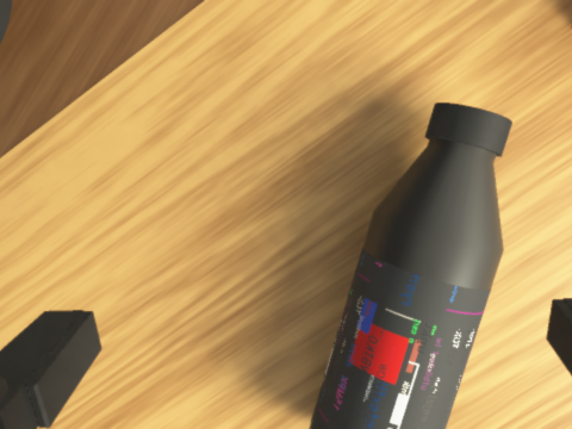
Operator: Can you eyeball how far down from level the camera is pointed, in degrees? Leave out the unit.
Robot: 82
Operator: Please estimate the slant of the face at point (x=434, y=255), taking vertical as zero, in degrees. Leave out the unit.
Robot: 82
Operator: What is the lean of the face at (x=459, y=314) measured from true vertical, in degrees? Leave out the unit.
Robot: 64
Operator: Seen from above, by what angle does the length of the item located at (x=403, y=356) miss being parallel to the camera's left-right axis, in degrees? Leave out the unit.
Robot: 75
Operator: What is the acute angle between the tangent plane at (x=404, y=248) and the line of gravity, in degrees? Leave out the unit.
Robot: 58
